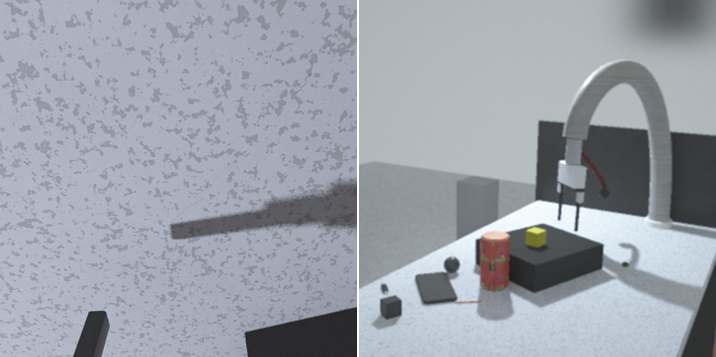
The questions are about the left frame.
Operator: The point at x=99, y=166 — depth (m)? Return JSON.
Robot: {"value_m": 0.146}
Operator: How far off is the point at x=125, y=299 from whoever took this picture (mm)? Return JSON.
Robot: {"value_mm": 194}
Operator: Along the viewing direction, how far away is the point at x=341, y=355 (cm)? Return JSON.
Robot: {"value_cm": 16.9}
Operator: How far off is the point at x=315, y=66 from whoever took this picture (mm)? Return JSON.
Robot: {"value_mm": 117}
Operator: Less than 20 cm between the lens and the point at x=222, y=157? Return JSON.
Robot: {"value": true}
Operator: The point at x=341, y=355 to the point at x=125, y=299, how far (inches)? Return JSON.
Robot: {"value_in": 5.0}
